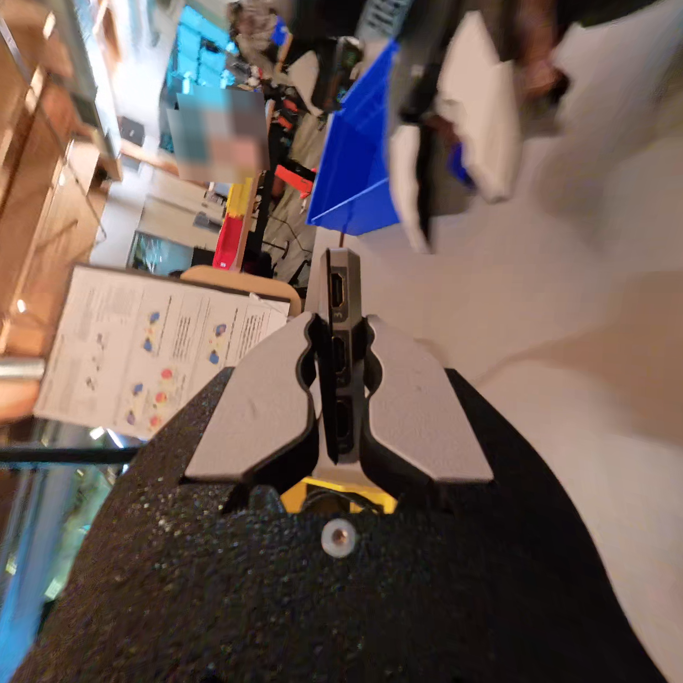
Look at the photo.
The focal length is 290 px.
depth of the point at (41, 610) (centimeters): 459.3
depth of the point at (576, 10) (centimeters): 17.1
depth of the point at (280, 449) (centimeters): 6.8
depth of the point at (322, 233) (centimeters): 75.4
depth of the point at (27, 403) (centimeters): 431.3
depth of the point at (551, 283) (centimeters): 24.4
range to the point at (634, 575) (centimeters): 17.2
